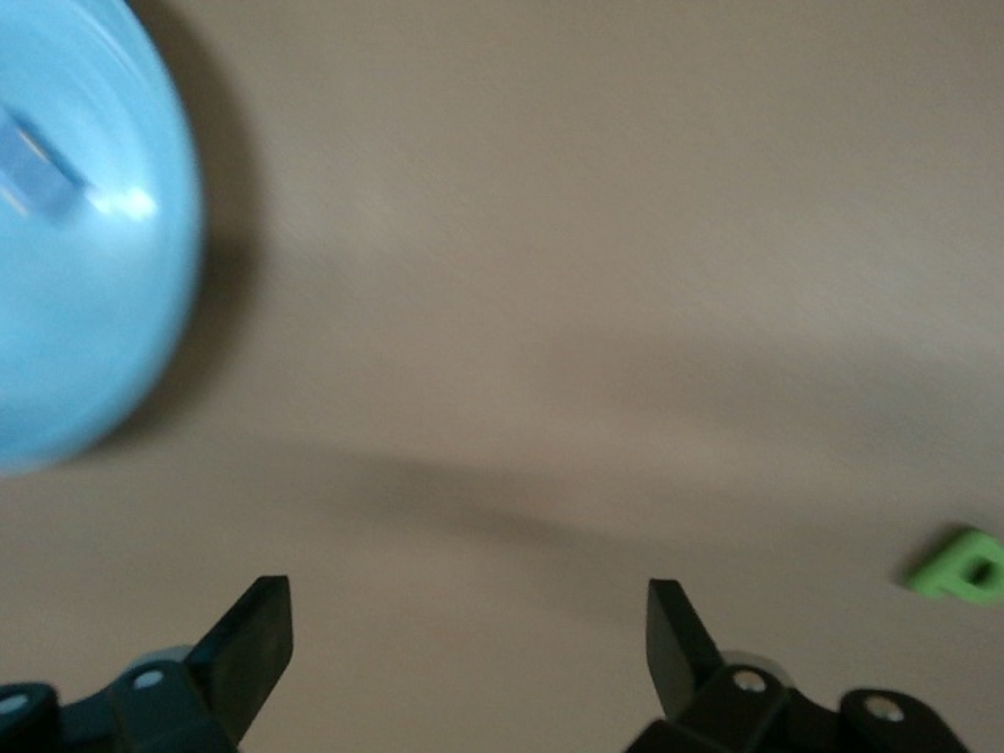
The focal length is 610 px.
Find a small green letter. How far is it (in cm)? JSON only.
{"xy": [967, 571], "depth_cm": 22.4}
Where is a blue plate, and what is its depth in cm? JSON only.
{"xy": [99, 171], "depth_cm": 22.1}
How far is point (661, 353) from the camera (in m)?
0.22
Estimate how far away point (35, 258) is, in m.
0.23
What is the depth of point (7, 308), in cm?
23.2
